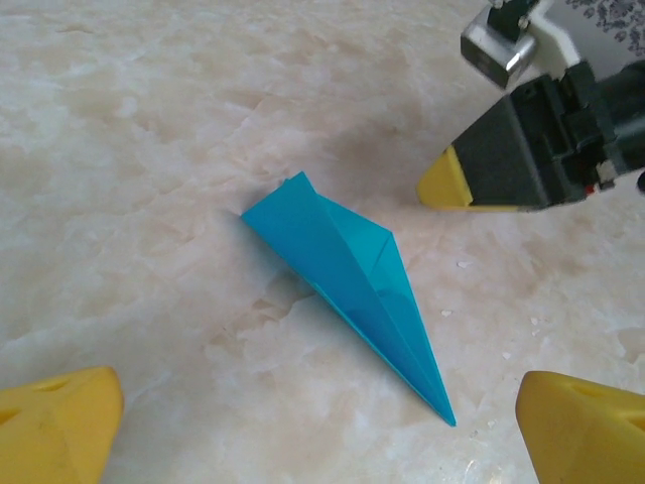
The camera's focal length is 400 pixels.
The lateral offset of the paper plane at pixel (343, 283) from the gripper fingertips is 15 millimetres to the right.
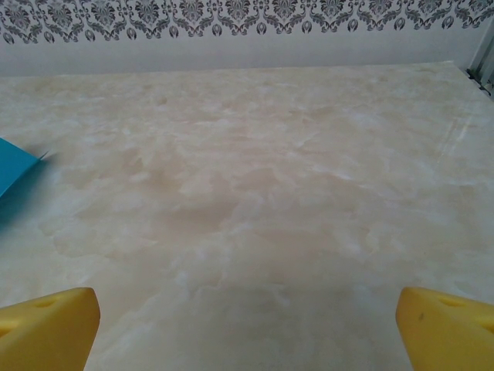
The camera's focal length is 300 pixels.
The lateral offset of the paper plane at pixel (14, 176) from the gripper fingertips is 190 millimetres to the left.
